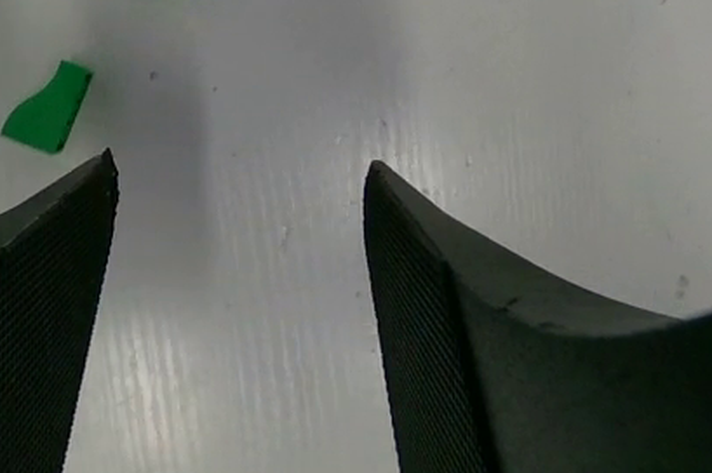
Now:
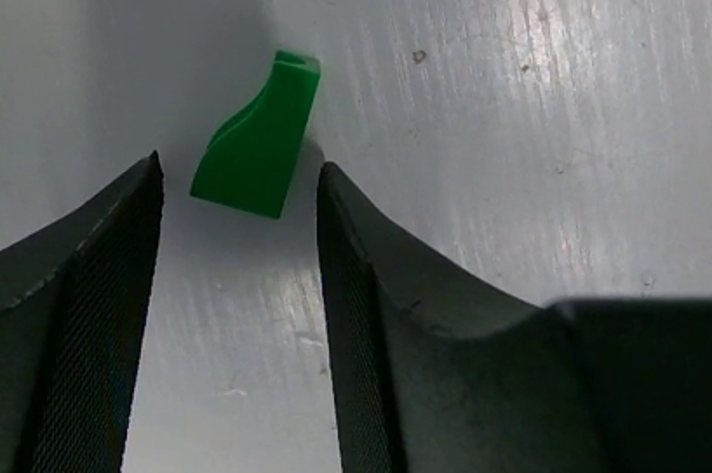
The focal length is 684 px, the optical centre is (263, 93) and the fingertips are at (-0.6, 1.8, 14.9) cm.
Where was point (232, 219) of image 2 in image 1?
[25, 156]
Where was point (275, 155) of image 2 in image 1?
[57, 117]
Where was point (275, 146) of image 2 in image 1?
[57, 112]
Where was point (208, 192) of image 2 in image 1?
[11, 133]
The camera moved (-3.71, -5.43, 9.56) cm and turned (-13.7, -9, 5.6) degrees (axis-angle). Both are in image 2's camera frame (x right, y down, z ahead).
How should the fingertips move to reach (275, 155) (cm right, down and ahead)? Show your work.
Same point in image 1: (57, 117)
Lens distortion: small
Without the rotation = (57, 117) rotated by (13.7, 9, -5.6) degrees = (163, -32)
Disparity in y = -32 - 155 = -187 px
Pixels from centre = -32 - 93 = -125 px
Depth = (focal length * move down - pixels from centre * move ahead) / disparity = (684 * (-5.43) - (-125) * 9.56) / (-187) = (-3714.12 - (-1195)) / (-187) = -2519.12 / (-187) = 13.5 cm
Right of the camera = (x - centre x) * depth / focal length = (275 - 263) * 13.5 / 684 = 0.2 cm
Down from the camera = (y - centre y) * depth / focal length = (155 - 93) * 13.5 / 684 = 1.2 cm
Offset = (right, down, depth) - fingertips = (0.2, 1.2, 13.5) - (-0.6, 1.8, 14.9) = (0.8, -0.6, -1.4) cm
Would the fingertips close on that exact spot? maybe
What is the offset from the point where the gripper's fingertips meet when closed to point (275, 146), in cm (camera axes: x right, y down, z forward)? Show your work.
Same point in image 1: (57, 112)
Lens distortion: small
Without the rotation = (57, 112) rotated by (13.7, 9, -5.6) degrees = (162, -37)
Disparity in y = -37 - 146 = -183 px
Pixels from centre = -37 - 93 = -130 px
Depth = (focal length * move down - pixels from centre * move ahead) / disparity = (684 * (-5.43) - (-130) * 9.56) / (-183) = (-3714.12 - (-1242.8)) / (-183) = -2471.32 / (-183) = 13.5 cm
Right of the camera = (x - centre x) * depth / focal length = (275 - 263) * 13.5 / 684 = 0.2 cm
Down from the camera = (y - centre y) * depth / focal length = (146 - 93) * 13.5 / 684 = 1.0 cm
Offset = (right, down, depth) - fingertips = (0.2, 1.0, 13.5) - (-0.6, 1.8, 14.9) = (0.8, -0.8, -1.4) cm
Would the fingertips close on that exact spot? maybe
